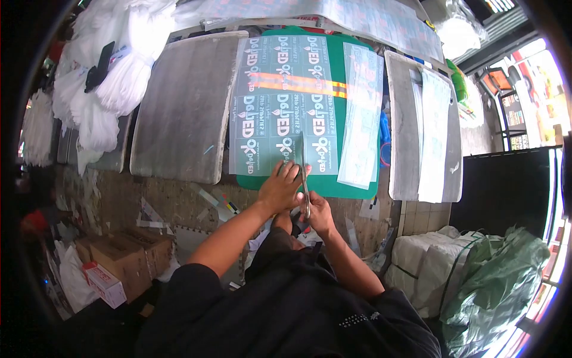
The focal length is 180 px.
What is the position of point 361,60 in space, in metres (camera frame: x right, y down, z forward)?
(0.219, -0.397, 0.508)

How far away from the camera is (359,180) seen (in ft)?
1.641

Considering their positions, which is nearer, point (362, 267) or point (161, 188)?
point (362, 267)

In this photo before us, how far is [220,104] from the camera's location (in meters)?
0.484

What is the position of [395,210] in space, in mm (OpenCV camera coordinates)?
(828, 284, 1362)

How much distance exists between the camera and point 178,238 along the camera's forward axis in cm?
120.4

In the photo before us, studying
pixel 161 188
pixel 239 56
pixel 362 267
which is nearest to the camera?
pixel 362 267

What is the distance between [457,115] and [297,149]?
0.721 m

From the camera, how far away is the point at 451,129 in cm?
52.7

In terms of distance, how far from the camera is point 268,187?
1.537 feet

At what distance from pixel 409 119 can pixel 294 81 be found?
40.3cm

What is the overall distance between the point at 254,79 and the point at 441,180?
733mm

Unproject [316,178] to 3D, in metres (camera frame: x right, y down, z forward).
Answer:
(0.052, 0.004, 0.498)

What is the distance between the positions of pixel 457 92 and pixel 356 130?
3.553 feet

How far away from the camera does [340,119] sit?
1.644 feet

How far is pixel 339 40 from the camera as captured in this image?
0.508m

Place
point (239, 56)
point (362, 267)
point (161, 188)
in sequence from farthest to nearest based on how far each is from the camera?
point (161, 188)
point (239, 56)
point (362, 267)

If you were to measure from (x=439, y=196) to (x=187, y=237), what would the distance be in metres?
1.599

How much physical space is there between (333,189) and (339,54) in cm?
44.7

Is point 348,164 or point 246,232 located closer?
point 246,232

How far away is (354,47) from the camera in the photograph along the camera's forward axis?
50.8 centimetres

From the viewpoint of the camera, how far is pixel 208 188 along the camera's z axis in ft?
4.215

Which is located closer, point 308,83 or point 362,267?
point 362,267
